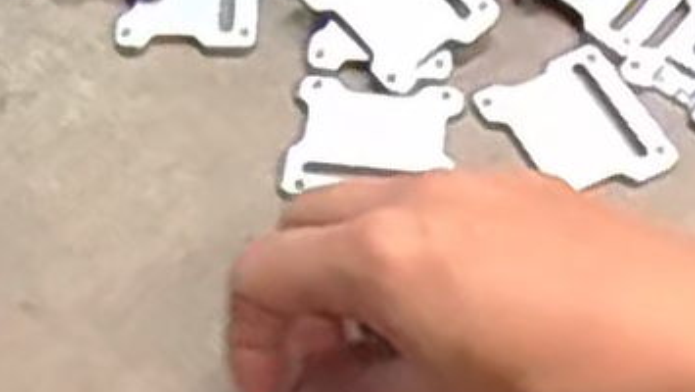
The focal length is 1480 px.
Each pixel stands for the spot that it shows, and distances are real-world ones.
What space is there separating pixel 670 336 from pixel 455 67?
17.7cm

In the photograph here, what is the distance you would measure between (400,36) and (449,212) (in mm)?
141

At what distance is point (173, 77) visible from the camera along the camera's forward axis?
0.459 metres

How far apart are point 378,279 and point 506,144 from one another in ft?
0.422

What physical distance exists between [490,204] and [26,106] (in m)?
0.186

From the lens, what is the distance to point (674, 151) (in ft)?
1.424

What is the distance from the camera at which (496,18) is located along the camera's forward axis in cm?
45.6

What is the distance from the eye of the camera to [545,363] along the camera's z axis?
0.989 ft

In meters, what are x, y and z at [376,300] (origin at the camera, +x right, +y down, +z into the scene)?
(0.006, 0.023, 0.320)

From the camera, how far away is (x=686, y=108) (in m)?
0.442

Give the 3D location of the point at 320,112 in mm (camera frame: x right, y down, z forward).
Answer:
(-8, -25, 446)

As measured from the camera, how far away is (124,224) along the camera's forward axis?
0.428 meters

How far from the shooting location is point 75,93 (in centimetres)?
45.6

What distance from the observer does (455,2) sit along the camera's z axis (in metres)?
0.457

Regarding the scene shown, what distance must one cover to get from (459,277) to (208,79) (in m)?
0.168

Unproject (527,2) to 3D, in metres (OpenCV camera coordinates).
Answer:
(0.056, -0.060, 0.465)

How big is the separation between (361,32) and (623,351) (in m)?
0.188

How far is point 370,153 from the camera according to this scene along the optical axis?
439 millimetres
